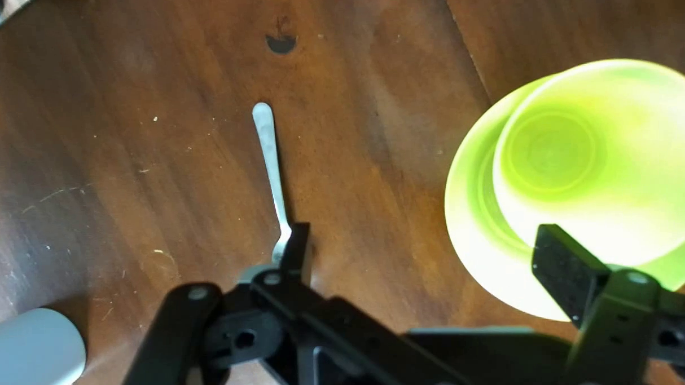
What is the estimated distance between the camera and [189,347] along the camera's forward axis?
8.8 centimetres

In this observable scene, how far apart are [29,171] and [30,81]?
6.9cm

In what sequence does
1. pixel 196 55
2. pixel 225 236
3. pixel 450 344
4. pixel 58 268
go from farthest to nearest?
pixel 58 268
pixel 225 236
pixel 196 55
pixel 450 344

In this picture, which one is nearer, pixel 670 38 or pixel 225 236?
pixel 670 38

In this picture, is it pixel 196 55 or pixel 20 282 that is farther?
pixel 20 282

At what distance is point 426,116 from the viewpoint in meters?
0.247

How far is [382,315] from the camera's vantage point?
278 millimetres

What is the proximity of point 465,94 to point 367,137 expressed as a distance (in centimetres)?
6.3

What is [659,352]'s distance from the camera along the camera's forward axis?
0.114 meters

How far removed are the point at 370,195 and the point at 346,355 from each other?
0.187m

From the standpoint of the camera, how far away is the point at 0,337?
0.998ft

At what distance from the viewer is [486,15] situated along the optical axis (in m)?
0.229

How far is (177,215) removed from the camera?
30.2 centimetres

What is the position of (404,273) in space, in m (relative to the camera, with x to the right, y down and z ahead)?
(0.041, 0.052, 0.269)

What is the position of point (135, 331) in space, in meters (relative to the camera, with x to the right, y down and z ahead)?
(-0.165, 0.111, 0.332)

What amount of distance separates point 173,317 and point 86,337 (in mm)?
316

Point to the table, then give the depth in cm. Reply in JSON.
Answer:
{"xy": [365, 98], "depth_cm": 25.4}

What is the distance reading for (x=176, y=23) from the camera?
0.274m

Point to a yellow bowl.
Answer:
(464, 211)
